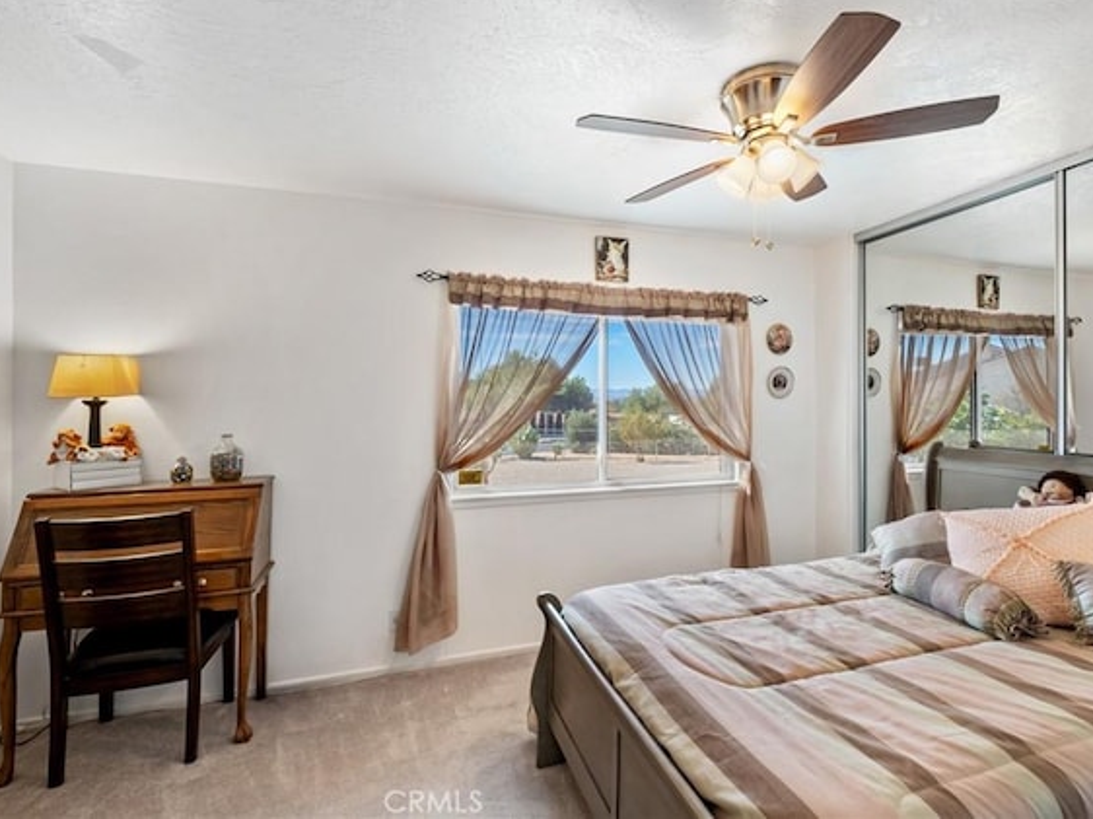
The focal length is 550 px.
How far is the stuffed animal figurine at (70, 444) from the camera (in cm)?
240.3
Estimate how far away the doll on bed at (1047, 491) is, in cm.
246.9
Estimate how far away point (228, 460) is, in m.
2.613
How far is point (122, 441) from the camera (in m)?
2.531
